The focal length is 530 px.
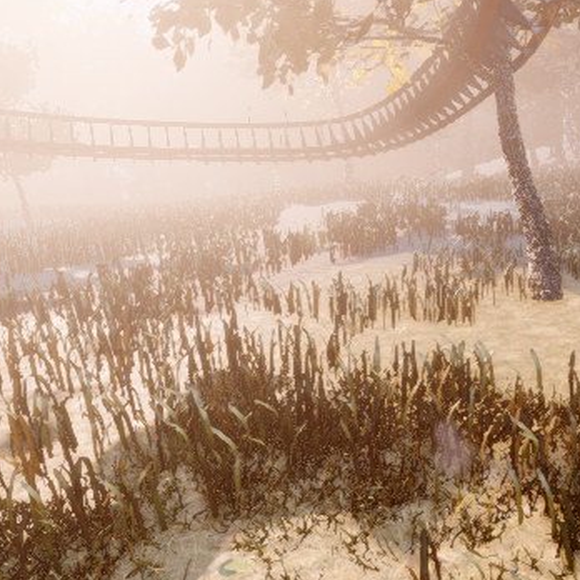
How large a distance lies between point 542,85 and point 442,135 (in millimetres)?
11535

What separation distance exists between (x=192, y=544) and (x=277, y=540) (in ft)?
3.45

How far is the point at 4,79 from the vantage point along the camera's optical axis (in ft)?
125

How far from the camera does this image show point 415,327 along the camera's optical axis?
13055 mm

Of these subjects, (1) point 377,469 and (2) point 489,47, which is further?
(2) point 489,47

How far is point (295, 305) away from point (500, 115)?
25.4 ft

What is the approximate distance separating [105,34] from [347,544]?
93069mm

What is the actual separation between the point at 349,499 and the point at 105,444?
4391 millimetres

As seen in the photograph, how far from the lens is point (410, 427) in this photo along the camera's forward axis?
829 centimetres

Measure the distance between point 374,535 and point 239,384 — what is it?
15.7 feet

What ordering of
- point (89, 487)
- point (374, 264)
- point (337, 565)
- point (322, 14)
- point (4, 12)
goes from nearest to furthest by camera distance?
point (337, 565) → point (89, 487) → point (322, 14) → point (374, 264) → point (4, 12)

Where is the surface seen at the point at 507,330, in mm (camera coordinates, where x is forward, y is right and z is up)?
(12061, 5260, -993)

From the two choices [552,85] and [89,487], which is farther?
[552,85]

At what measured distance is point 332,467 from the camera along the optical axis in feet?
25.2

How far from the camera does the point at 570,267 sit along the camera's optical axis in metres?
17.1

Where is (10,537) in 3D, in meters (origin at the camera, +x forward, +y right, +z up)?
(6.85, -3.28, -3.02)

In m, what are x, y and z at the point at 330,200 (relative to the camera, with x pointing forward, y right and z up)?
(44.48, 3.76, 7.18)

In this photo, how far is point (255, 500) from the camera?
23.1 ft

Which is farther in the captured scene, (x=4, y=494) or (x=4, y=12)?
(x=4, y=12)

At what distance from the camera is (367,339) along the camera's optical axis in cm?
1263

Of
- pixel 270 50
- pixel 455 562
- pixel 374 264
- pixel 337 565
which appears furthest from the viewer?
pixel 374 264

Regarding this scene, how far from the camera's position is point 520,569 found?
531cm

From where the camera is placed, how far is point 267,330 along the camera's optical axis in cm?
1401
